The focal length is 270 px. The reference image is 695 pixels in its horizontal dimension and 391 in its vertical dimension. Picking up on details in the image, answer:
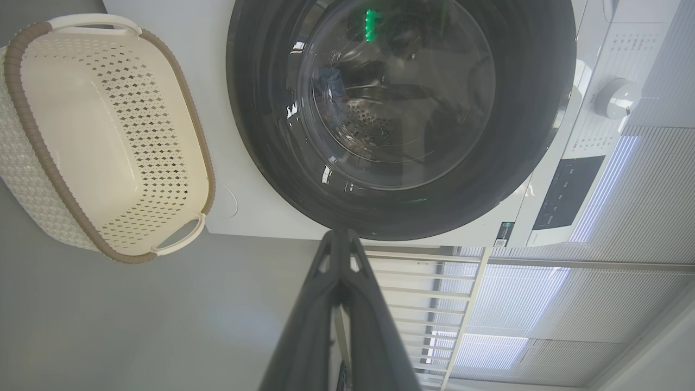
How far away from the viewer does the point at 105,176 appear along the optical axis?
1.329 ft

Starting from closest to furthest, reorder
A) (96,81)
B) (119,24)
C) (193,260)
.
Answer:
(119,24) < (96,81) < (193,260)

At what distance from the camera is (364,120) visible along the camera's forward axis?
0.456m

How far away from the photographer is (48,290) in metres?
0.328

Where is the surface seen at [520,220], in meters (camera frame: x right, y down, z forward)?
(0.315, 0.054, 0.479)

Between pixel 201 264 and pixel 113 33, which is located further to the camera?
pixel 201 264

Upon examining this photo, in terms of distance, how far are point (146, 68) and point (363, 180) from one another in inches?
14.72

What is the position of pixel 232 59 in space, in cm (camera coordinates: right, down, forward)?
(-15.7, -17.9, 35.9)

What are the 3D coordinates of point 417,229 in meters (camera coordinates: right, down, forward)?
(0.121, 0.068, 0.454)

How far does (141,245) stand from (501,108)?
1.721ft

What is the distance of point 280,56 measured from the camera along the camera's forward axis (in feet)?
1.209

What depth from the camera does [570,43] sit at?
29.1cm

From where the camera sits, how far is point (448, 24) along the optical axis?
356 mm

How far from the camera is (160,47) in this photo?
35.7 cm

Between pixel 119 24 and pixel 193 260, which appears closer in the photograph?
pixel 119 24

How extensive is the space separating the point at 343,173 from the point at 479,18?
0.291 metres

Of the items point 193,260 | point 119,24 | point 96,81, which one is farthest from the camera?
point 193,260

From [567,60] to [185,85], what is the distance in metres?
0.512

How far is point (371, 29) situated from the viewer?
0.378m

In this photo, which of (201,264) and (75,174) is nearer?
(75,174)

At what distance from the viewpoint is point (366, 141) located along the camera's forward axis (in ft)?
1.546

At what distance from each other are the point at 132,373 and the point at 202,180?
14.15 inches

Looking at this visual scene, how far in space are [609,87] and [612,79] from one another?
0.035 feet
